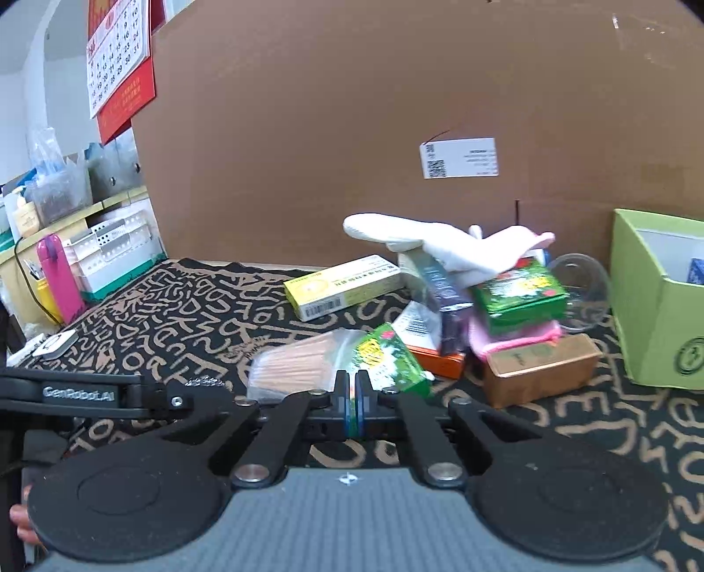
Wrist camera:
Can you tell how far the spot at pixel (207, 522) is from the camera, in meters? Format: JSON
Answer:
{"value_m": 0.041}
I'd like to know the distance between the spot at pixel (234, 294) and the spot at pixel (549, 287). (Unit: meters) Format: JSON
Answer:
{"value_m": 0.360}
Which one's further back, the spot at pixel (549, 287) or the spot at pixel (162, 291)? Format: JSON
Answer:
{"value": "spot at pixel (162, 291)"}
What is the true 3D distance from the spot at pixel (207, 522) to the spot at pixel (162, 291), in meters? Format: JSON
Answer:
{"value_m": 0.514}
